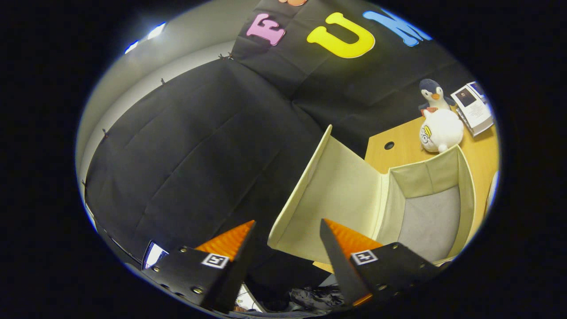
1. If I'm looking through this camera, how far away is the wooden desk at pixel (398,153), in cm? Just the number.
47.8
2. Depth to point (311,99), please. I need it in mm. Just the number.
838
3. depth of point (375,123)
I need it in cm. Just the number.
71.4
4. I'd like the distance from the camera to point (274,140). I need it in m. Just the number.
0.779
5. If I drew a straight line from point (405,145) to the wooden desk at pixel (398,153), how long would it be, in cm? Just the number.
5.5
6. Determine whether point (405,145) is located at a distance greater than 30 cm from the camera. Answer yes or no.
yes
